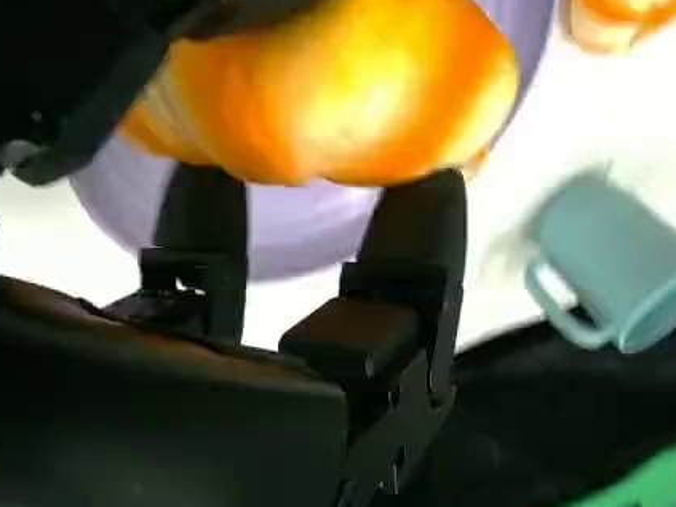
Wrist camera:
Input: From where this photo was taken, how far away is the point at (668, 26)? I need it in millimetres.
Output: 333 mm
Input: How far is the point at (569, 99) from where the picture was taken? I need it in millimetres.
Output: 337 mm
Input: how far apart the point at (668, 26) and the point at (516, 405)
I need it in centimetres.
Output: 55 cm
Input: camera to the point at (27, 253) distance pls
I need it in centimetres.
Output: 24 cm
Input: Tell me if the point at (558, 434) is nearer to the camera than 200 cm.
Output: yes
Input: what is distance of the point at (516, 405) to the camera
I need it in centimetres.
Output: 79 cm
